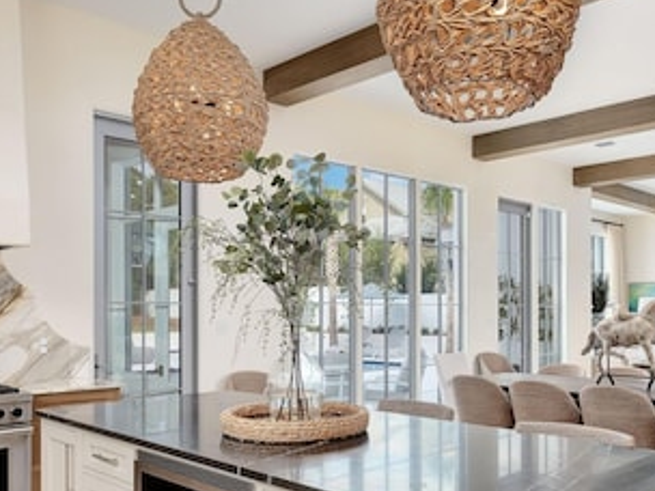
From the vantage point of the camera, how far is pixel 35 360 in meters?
4.44

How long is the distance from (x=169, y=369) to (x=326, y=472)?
3440 millimetres

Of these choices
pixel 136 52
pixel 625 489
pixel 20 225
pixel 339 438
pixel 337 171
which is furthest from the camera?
pixel 337 171

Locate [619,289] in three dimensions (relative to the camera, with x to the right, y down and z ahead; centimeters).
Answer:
(550, 86, 1264)

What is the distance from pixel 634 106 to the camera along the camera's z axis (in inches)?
252

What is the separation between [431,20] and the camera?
1.73 meters

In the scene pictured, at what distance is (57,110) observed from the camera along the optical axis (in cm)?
471

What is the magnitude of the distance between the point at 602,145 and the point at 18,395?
6.78m

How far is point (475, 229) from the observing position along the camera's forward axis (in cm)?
776

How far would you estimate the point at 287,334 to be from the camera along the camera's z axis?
247 centimetres

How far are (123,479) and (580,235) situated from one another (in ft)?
26.6

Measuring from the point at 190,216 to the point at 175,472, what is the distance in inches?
128

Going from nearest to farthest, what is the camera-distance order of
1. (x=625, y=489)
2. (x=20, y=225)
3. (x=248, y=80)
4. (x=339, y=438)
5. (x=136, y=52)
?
1. (x=625, y=489)
2. (x=339, y=438)
3. (x=248, y=80)
4. (x=20, y=225)
5. (x=136, y=52)

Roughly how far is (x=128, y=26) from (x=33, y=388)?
8.45 ft

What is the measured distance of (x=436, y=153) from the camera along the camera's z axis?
24.3 ft

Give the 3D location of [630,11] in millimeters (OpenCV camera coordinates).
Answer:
(1988, -1509, 4588)

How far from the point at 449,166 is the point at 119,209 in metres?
3.83

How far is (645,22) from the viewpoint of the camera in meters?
4.74

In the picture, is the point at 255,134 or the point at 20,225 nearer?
the point at 255,134

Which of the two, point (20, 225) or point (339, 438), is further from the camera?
point (20, 225)

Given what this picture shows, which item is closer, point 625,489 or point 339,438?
point 625,489

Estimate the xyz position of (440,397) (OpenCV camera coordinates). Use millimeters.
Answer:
(1160, 1560, 6813)

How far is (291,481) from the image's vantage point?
5.86 feet
